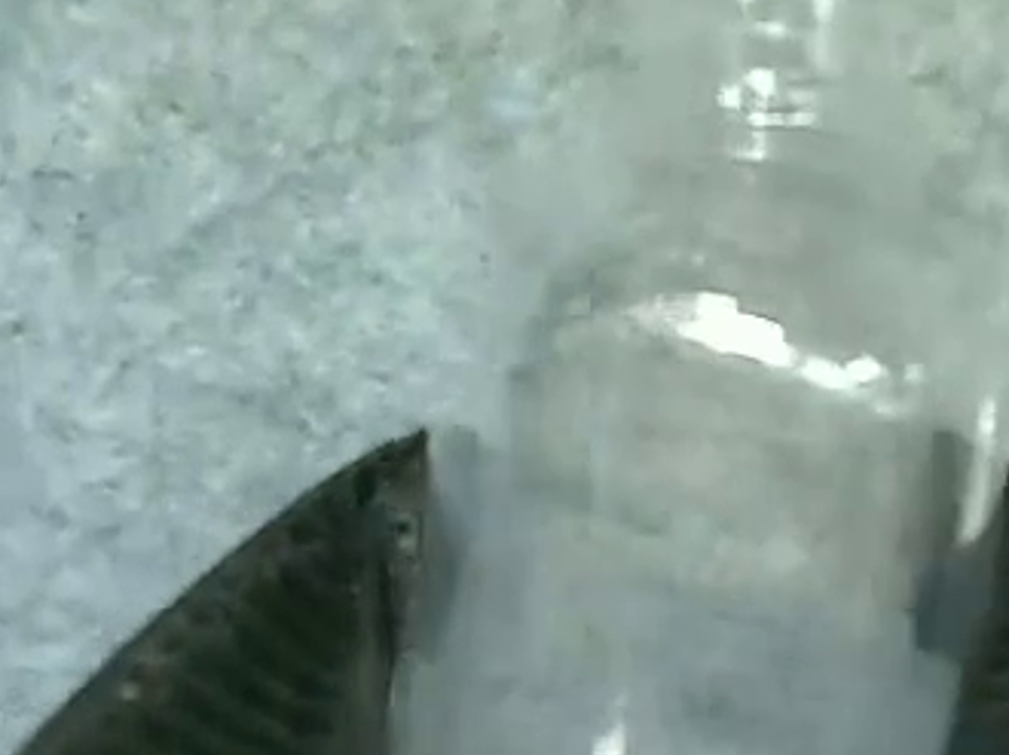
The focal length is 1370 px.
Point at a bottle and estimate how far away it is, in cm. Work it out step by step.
Location: (701, 582)
Endpoints: (506, 425), (994, 510)
Size in pixels = √((994 - 506)² + (510 - 425)²) = 495 px
Actual size ≈ 4.2 cm
Depth = focal length · actual size / size in pixels = 1370 · 4.2 / 495 = 11.6 cm
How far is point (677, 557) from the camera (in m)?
0.120
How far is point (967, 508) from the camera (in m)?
0.118
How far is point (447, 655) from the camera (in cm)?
12.1
